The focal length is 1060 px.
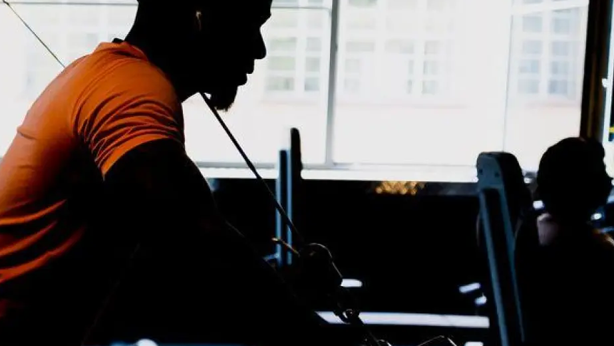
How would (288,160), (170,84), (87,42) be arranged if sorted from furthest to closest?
(87,42), (288,160), (170,84)

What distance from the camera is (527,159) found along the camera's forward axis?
19.6 feet

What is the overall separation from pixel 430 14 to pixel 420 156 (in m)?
0.82

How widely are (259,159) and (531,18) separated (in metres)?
1.70

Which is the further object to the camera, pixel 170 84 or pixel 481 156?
pixel 481 156

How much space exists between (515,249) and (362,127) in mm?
3617

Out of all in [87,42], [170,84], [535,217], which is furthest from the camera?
[87,42]

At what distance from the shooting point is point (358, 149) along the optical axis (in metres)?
6.17

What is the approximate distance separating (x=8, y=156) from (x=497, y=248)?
175cm

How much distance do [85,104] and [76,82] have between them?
0.05 metres

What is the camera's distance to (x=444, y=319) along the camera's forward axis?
498 centimetres

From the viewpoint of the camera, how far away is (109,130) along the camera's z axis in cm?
107

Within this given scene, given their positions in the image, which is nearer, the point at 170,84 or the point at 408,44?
the point at 170,84

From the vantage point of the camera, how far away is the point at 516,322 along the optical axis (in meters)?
2.71

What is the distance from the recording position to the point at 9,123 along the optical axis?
18.9 feet

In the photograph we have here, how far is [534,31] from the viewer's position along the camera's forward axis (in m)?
5.88

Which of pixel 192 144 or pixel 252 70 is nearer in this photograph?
pixel 252 70

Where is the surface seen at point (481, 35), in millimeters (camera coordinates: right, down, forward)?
(1027, -810, 6305)

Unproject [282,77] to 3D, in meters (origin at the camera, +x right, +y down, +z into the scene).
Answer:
(-0.14, -0.55, 6.08)

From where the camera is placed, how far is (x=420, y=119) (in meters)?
6.26

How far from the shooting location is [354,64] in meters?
6.14

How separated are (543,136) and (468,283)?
35.8 inches

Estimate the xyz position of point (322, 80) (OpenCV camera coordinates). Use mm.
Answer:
(87, -530, 6084)
